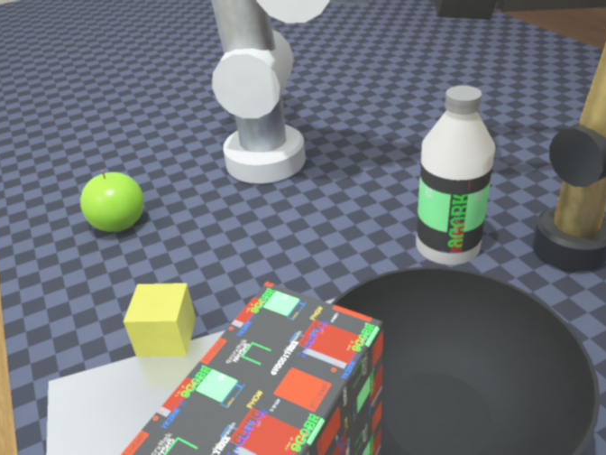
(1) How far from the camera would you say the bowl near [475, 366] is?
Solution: approx. 18.8 inches
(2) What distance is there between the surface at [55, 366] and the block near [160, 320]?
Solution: approx. 4.5 inches
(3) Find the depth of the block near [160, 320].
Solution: approx. 19.3 inches
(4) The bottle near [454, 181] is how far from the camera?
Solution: approx. 20.7 inches
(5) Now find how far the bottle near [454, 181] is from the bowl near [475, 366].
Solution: approx. 6.4 inches
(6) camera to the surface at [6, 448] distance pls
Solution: approx. 53.9 inches
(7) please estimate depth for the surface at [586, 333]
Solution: approx. 19.9 inches
